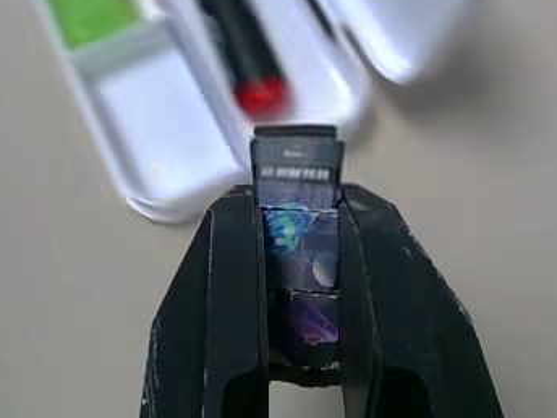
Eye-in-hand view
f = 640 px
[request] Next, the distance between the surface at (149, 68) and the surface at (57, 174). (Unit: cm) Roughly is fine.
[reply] 5
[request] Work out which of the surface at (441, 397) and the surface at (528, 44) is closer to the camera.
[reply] surface at (441, 397)
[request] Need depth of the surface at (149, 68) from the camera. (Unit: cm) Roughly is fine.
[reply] 21
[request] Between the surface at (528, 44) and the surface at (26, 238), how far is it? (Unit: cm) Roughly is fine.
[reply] 18
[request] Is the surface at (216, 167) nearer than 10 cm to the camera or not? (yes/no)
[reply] No
